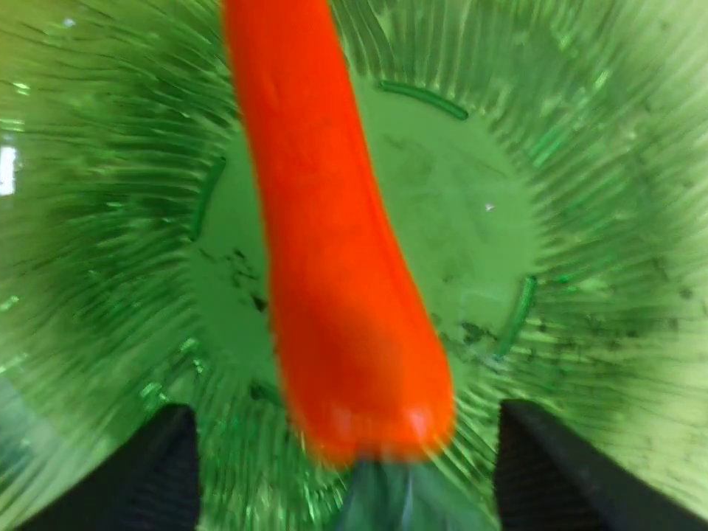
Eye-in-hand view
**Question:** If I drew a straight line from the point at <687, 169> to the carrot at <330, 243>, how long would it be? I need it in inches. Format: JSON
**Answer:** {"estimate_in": 3.9}

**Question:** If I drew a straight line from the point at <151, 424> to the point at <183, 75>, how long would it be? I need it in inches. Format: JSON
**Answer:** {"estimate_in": 4.7}

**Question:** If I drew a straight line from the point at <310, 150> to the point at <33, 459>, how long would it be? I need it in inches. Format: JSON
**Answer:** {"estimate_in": 4.6}

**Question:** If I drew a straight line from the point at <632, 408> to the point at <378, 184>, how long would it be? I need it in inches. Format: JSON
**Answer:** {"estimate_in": 3.8}

